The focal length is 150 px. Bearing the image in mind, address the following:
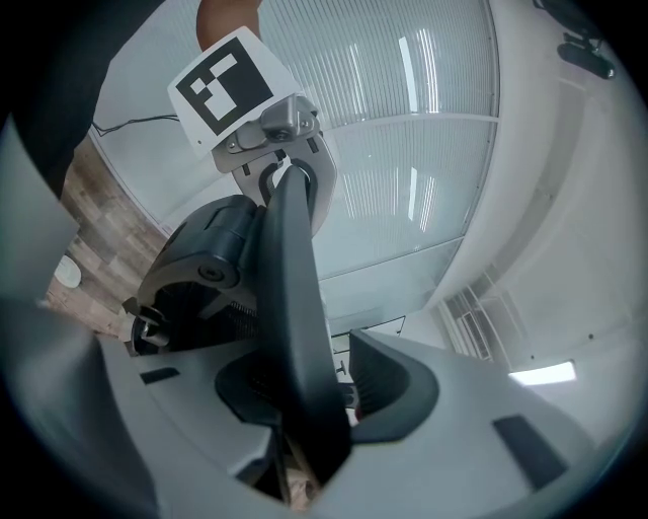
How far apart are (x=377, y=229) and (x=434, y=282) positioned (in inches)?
65.46

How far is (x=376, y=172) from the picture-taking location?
0.78 meters

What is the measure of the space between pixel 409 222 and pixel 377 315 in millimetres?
2091

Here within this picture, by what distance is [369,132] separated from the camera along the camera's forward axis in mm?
614

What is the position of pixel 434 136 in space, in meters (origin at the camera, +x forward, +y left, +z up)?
(0.622, -0.609, 0.674)

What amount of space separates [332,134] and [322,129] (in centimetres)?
5.4

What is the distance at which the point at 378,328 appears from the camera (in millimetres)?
2248

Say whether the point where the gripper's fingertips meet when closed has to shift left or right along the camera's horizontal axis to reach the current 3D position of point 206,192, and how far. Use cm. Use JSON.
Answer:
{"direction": "left", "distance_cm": 67.5}

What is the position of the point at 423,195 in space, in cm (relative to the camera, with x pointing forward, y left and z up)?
(91.6, -67.1, 42.2)

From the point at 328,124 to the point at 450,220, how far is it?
1249 millimetres

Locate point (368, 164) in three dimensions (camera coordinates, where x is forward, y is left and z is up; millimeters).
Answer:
(741, -223, 493)

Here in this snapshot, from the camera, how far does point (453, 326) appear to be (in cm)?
235.3

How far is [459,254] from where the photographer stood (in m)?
1.53

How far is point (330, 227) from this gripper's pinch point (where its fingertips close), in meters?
0.96

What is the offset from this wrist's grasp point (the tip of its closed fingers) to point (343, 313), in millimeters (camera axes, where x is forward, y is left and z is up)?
(2173, -271, -839)

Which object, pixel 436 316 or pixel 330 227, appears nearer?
pixel 330 227

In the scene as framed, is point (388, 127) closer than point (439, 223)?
Yes

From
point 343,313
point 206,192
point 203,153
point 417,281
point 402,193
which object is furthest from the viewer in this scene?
point 343,313

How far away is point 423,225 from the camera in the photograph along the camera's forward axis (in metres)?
1.13

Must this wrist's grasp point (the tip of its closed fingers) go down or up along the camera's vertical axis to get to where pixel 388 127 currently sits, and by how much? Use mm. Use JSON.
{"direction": "up", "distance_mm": 690}

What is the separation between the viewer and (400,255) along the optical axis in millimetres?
1386

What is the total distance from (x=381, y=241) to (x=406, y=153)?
68.0 centimetres

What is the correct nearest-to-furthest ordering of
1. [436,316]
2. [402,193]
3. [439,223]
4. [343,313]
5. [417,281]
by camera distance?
1. [402,193]
2. [439,223]
3. [417,281]
4. [343,313]
5. [436,316]

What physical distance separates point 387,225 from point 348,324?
2.31 m

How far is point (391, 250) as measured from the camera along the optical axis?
1.31 metres

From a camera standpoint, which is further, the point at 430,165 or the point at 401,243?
the point at 401,243

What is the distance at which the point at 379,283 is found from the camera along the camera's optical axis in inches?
67.87
